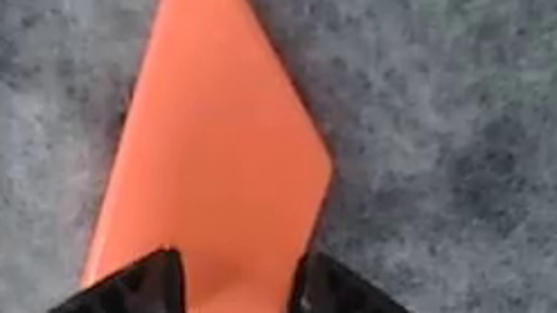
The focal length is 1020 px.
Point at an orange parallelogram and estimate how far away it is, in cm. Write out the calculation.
Position in the image: (208, 151)
Edges: (111, 174), (312, 232)
Size in pixels = sqrt((312 - 111)**2 + (232 - 174)**2) = 209 px
Actual size ~ 2.6 cm
Distance from the camera = focal length * actual size / size in pixels = 1020 * 2.6 / 209 = 12.7 cm
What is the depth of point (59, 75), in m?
0.131
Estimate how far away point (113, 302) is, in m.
0.118
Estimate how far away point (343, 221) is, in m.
0.136
